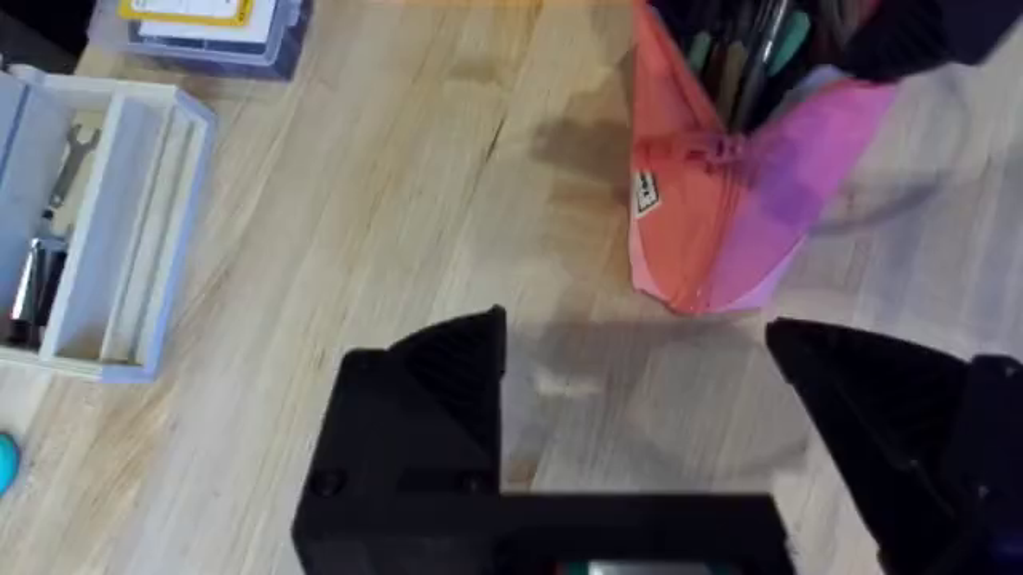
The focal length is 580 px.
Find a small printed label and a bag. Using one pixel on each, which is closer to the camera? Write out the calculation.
Small printed label: at (648, 198), depth ≈ 29.9 cm
Bag: at (732, 192), depth ≈ 25.1 cm
Compare the depths: 25.1 < 29.9
Closer: bag
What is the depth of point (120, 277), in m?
0.369
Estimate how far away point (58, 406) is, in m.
0.376
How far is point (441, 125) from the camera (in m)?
0.374
